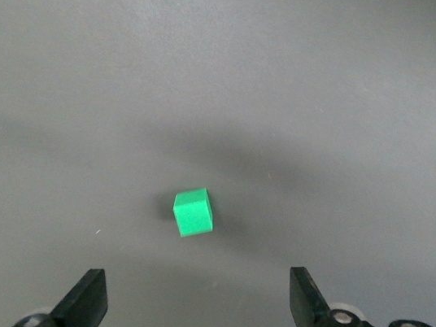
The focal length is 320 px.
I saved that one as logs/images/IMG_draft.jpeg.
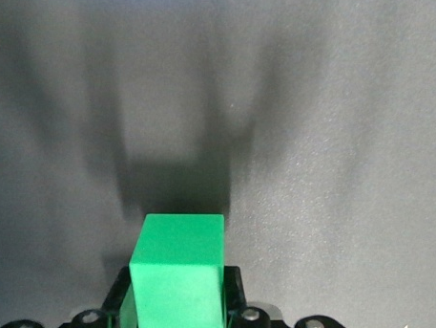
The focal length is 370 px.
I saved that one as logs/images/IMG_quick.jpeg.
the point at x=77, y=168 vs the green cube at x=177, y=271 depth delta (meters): 0.033
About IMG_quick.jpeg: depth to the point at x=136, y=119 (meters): 0.157
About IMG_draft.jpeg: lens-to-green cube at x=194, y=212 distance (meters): 0.326
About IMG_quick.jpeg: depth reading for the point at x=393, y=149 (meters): 0.156
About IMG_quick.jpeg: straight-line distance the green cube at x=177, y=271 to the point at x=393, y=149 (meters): 0.101
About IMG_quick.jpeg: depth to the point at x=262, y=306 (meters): 0.189
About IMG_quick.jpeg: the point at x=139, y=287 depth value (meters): 0.141
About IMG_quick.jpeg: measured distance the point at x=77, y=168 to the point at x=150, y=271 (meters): 0.064
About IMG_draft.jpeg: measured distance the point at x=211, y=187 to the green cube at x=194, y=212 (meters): 0.041
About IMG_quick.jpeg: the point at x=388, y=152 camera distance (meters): 0.157
